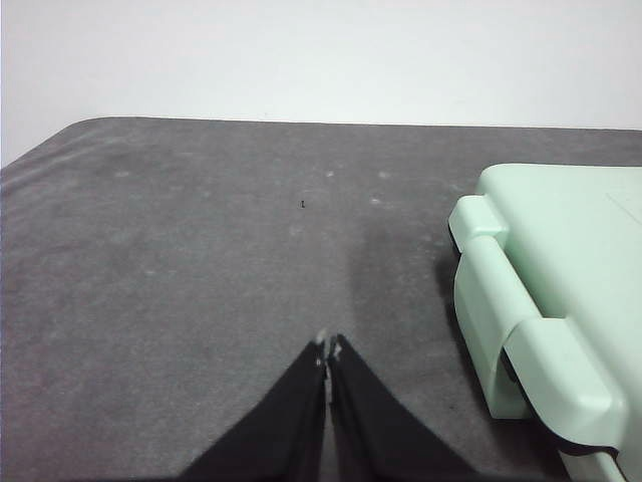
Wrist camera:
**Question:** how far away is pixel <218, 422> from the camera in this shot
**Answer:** 245 mm

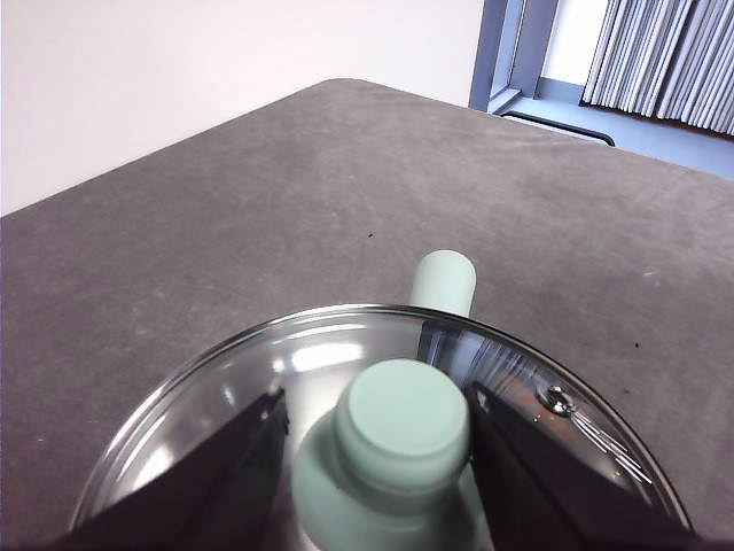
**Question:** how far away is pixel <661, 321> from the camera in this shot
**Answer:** 428 mm

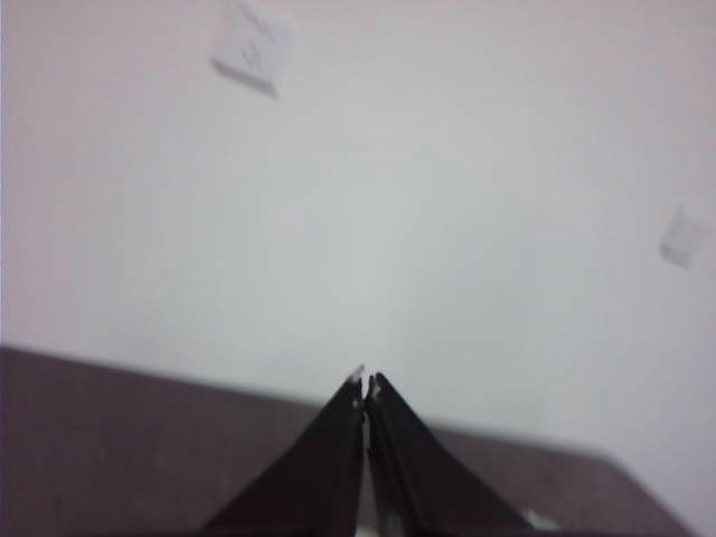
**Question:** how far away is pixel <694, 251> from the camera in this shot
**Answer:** 1020 mm

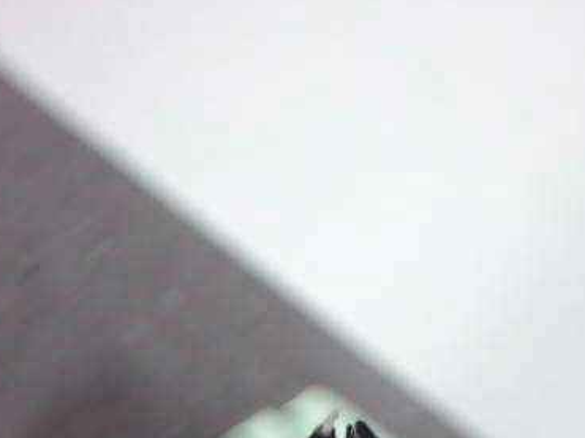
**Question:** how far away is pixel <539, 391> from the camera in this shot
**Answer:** 841 mm

